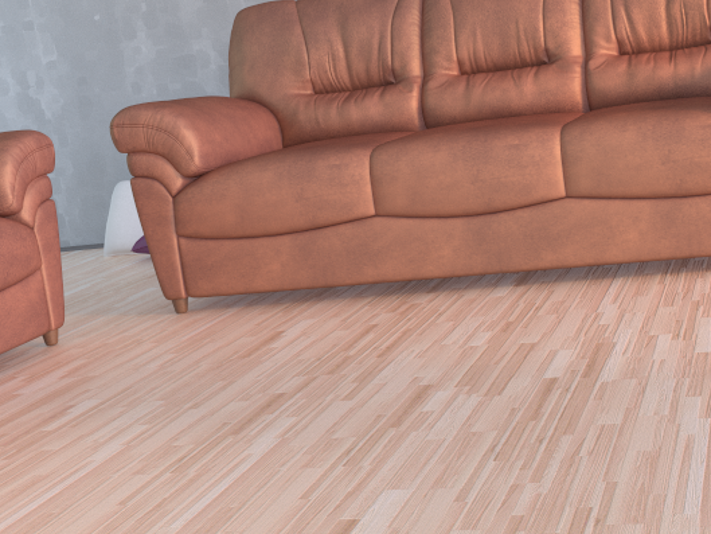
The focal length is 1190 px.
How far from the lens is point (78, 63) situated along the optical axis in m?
5.63

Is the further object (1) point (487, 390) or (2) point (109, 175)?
(2) point (109, 175)

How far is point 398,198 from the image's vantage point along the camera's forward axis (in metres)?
3.41

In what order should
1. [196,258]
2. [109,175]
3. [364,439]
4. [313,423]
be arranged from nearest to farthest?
[364,439] < [313,423] < [196,258] < [109,175]

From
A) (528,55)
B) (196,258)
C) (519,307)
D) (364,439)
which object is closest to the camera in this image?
(364,439)

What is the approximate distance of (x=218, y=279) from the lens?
3655mm

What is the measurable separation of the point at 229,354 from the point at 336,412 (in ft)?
2.38

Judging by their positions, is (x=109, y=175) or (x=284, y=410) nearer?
(x=284, y=410)

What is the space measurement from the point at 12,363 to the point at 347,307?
0.93 metres

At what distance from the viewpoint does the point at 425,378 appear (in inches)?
101

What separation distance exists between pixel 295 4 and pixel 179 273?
46.3 inches

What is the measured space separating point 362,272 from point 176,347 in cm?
59

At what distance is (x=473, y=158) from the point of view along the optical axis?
3.31m

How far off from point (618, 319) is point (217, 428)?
3.30ft

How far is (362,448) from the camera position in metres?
2.16

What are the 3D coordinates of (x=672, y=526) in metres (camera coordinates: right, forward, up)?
(0.43, 1.62, -0.35)

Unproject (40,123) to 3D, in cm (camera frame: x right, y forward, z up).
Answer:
(-149, 576, 69)

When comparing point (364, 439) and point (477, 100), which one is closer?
point (364, 439)

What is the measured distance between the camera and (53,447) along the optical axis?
248 cm

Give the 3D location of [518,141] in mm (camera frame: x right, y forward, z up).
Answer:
(452, 3279, 347)

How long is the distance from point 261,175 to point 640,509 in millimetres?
2056

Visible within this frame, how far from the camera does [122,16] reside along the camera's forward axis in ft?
18.1

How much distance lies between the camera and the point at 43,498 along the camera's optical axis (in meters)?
2.17
